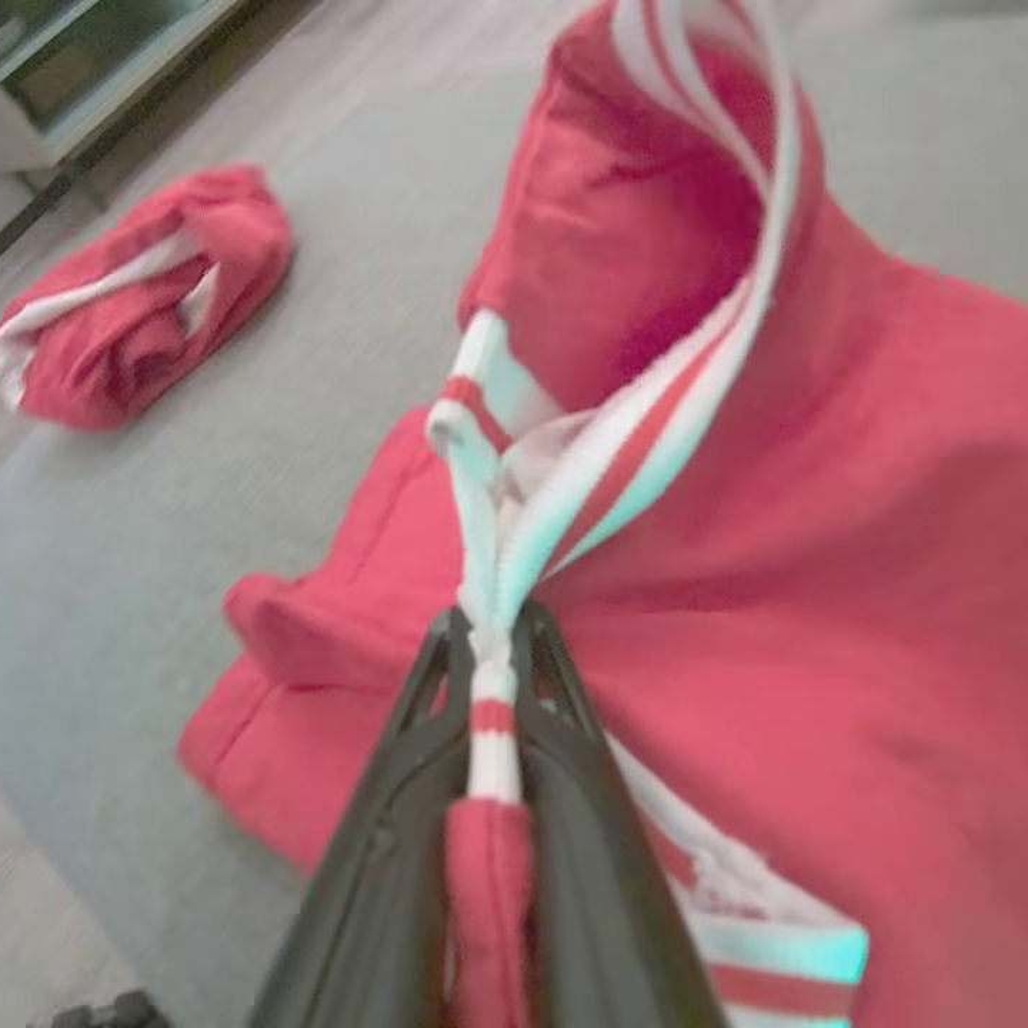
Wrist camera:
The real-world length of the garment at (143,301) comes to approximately 17.2 cm.
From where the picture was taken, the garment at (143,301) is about 33.2 cm away.
